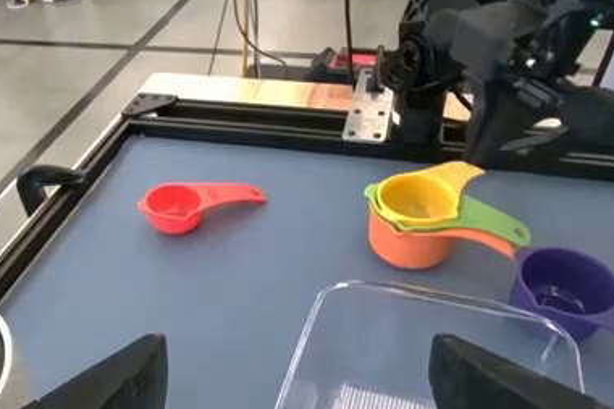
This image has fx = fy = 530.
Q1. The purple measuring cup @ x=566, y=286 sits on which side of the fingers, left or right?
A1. right

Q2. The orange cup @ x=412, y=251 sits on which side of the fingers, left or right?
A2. right

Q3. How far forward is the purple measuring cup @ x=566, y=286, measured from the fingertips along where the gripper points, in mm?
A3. 297 mm

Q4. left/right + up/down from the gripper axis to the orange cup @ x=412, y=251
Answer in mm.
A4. right 130 mm, then down 91 mm

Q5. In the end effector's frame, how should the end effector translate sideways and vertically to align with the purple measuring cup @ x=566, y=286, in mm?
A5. right 243 mm, then down 105 mm

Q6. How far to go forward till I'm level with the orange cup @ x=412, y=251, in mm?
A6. 346 mm

